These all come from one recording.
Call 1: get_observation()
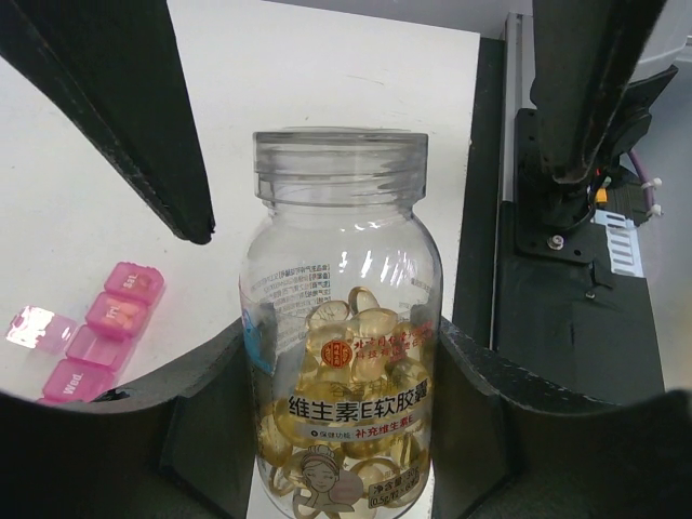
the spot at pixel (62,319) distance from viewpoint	0.315 m.
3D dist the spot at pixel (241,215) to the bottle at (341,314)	0.332 m.
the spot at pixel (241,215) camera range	0.401 m.
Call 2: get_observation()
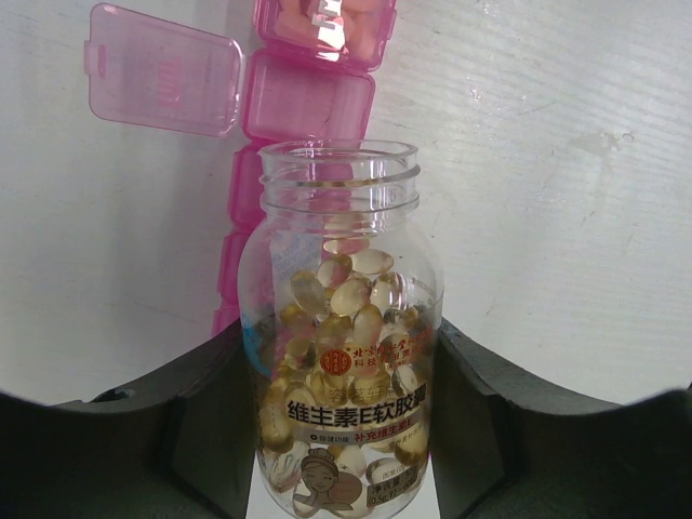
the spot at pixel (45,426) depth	0.043 m.
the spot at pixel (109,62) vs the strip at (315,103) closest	The spot at pixel (109,62).
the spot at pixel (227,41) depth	0.120 m.
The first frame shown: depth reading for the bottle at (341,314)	0.090 m.
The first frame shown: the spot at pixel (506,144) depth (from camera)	0.459 m.
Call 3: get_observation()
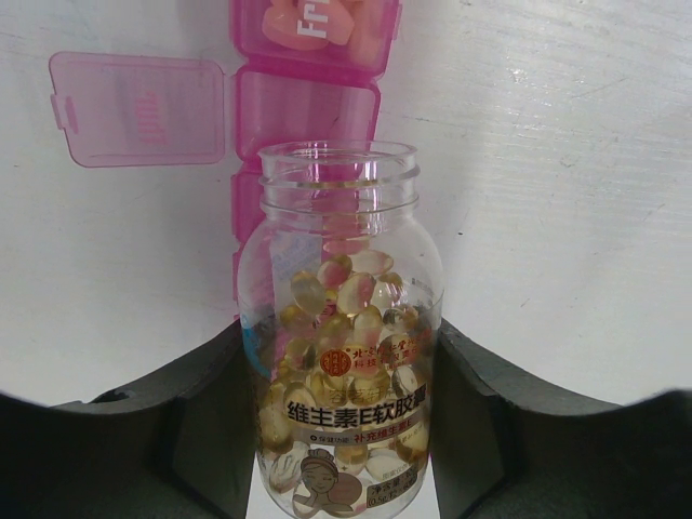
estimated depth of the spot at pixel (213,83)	0.112 m.
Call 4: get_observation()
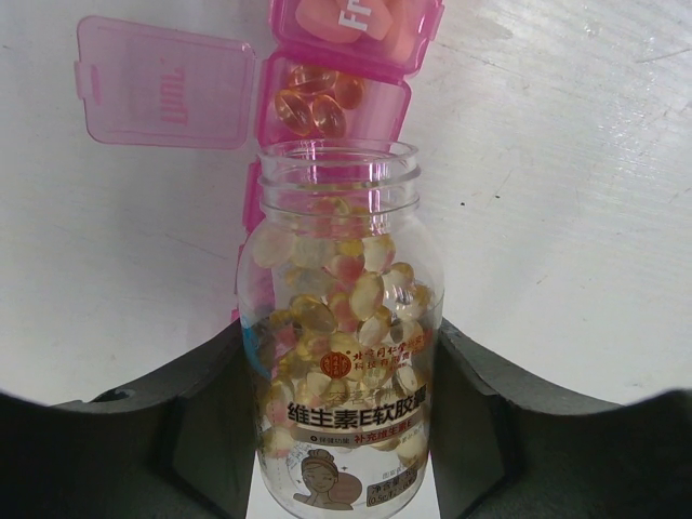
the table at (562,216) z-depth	0.152 m.
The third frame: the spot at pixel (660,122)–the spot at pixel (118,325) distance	0.229 m.
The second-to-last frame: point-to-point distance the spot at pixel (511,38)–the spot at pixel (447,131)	0.032 m.
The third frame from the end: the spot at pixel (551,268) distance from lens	0.191 m.
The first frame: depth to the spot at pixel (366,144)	0.079 m.
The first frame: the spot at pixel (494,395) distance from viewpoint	0.074 m.
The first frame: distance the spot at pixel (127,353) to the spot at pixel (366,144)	0.311 m.
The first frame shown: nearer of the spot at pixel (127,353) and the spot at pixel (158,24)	The spot at pixel (158,24).
